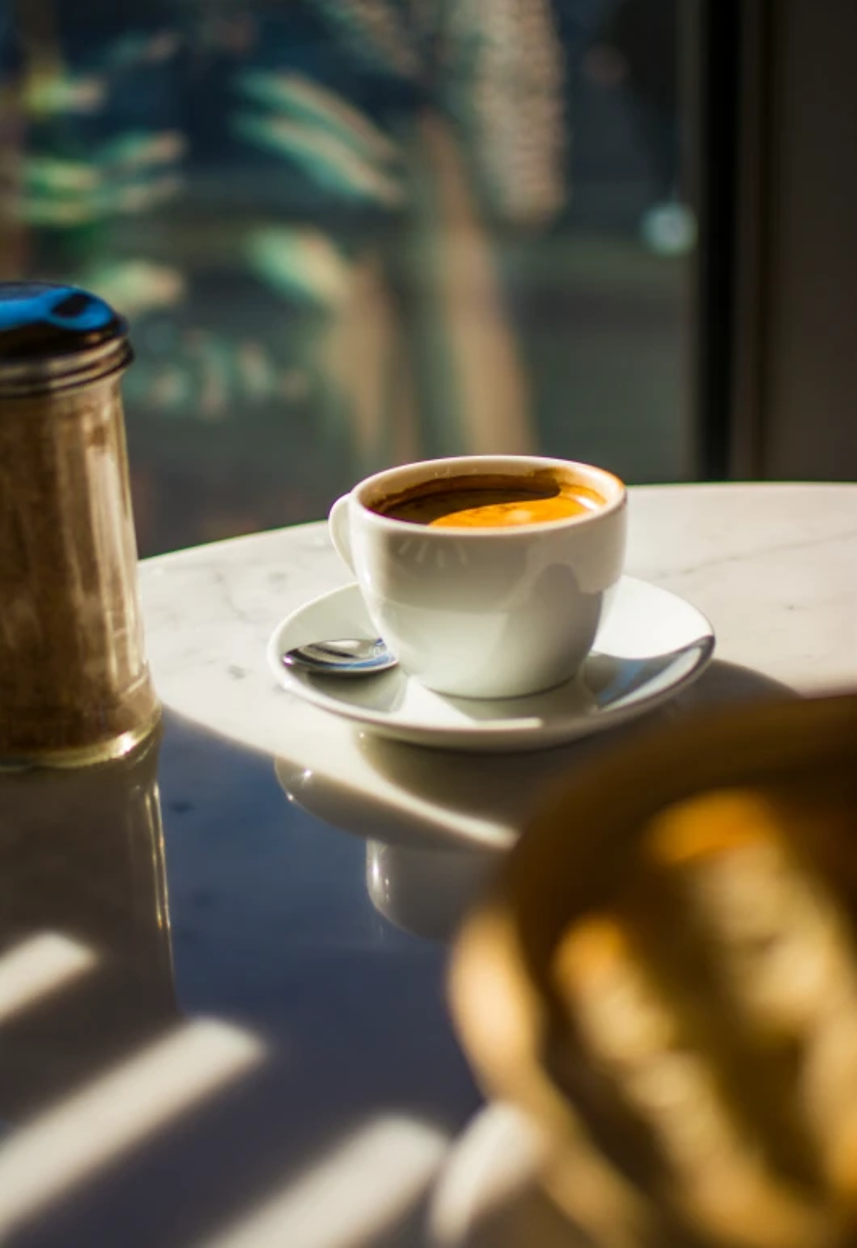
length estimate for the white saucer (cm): 13.9
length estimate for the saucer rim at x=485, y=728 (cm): 12.8
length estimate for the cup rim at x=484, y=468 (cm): 9.7
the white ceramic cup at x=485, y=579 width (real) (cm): 8.5
